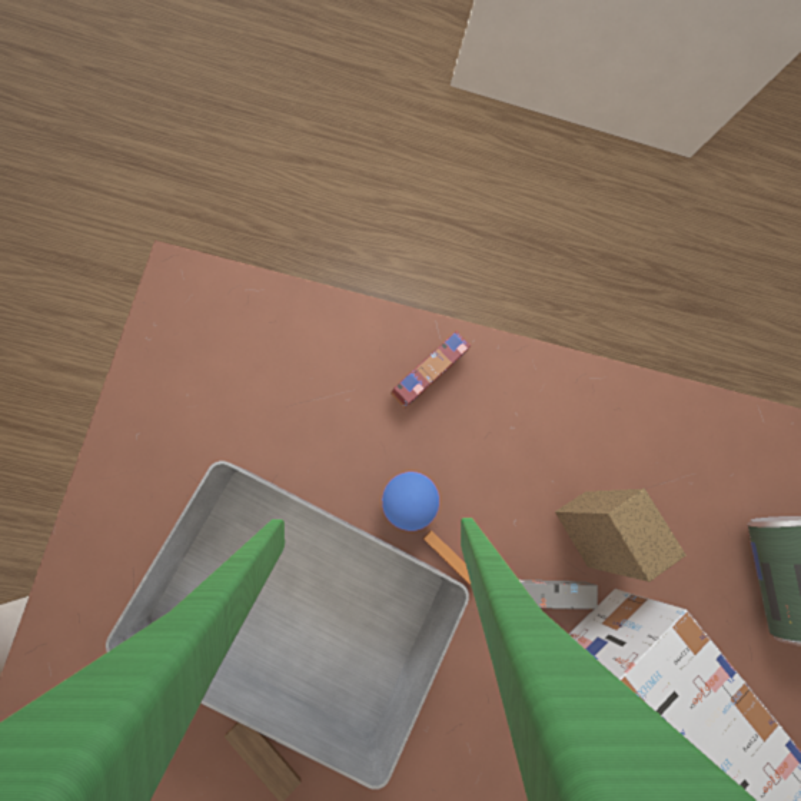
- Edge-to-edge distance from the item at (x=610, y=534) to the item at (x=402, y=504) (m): 0.133 m
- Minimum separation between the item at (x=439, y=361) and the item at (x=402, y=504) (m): 0.070 m
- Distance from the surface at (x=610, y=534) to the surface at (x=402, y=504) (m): 0.190 m
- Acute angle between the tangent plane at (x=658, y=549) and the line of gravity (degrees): 90°
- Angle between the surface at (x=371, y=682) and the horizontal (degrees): 0°
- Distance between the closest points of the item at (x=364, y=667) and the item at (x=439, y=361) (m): 0.133 m
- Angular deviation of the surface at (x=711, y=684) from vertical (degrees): 90°
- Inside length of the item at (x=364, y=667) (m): 0.238 m
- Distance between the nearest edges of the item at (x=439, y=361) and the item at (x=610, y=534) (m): 0.192 m
